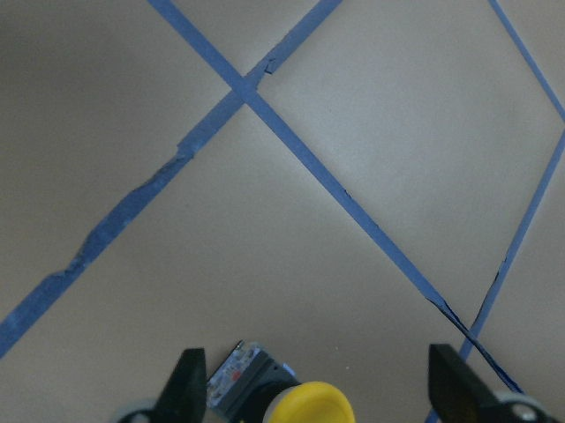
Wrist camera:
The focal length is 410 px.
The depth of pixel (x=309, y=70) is 0.248 meters.
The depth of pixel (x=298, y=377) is 0.236 meters.
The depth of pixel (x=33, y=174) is 0.177 meters.
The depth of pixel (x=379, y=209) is 0.270 meters.
